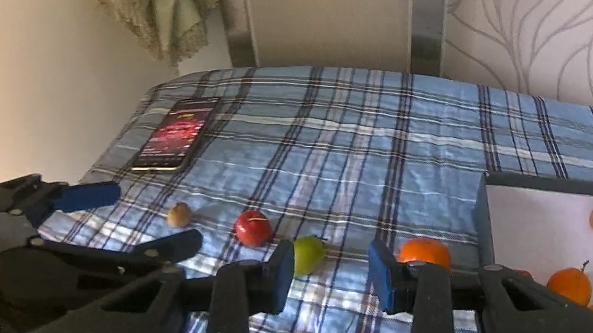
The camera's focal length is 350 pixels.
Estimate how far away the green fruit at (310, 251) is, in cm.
27.4
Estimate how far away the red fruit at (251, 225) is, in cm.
29.3
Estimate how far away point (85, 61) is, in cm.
46.5
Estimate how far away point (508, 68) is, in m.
0.558
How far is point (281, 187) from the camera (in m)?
0.348
